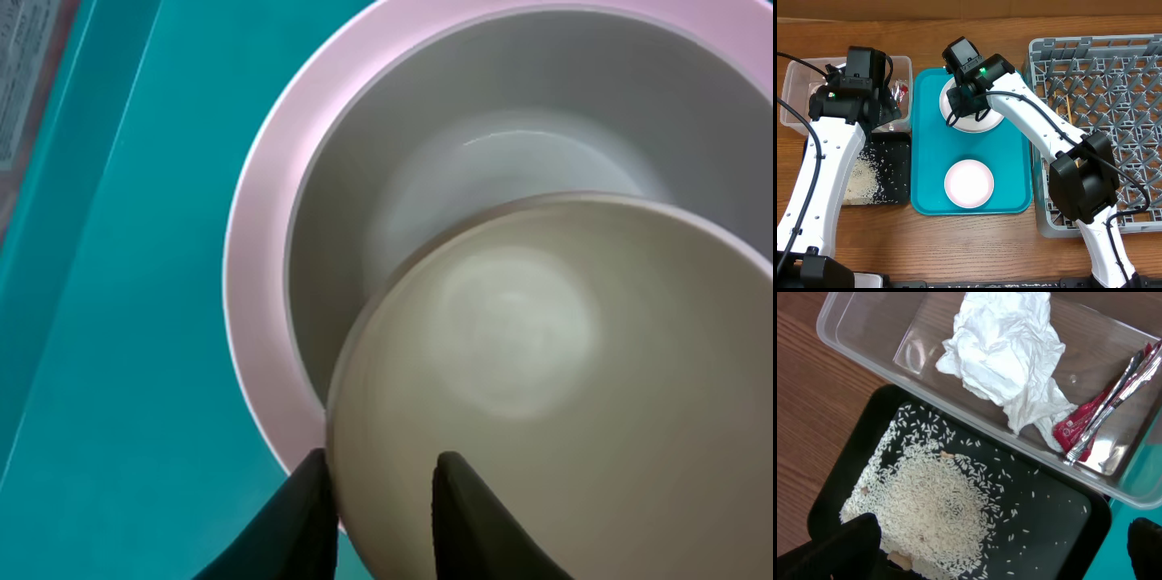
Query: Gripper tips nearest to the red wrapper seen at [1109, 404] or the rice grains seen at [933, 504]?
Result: The red wrapper.
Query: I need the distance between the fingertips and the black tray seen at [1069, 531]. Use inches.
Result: 8.1 inches.
